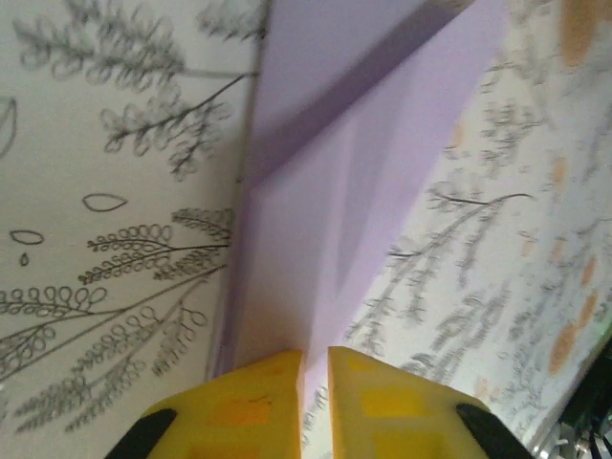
camera-to-surface at (341,135) minus camera-to-surface at (94,219)?
(A) 2.0 cm
(B) 3.3 cm
(C) 5.5 cm
(A)
hey which is further back, the paper plane near (363,191) or the surface at (50,331)
(A) the paper plane near (363,191)
(B) the surface at (50,331)
(A)
distance camera the surface at (374,210)
(A) 38.9 cm
(B) 16.1 cm
(C) 25.1 cm
(D) 10.4 cm
(D)
quick check: the surface at (174,335) or the surface at (24,184) closer to cam?
(A) the surface at (174,335)
(B) the surface at (24,184)
(B)
Please tell me the depth of the surface at (43,444) as seen from the camera.
(A) 7.2 cm
(B) 3.9 cm
(C) 2.1 cm
(A)
In the actual world, the paper plane near (363,191) is how far from the surface at (374,210)?
0.9 cm.
Roughly how far is the surface at (174,335) from the surface at (43,444) in the actual scene?
(A) 4.8 cm
(B) 12.4 cm
(C) 7.8 cm
(D) 3.0 cm
(D)
I need the actual distance from the surface at (94,219) to the surface at (50,331), not the on-screen one.
(A) 0.6 cm
(B) 1.1 cm
(C) 4.4 cm
(D) 2.2 cm
(D)
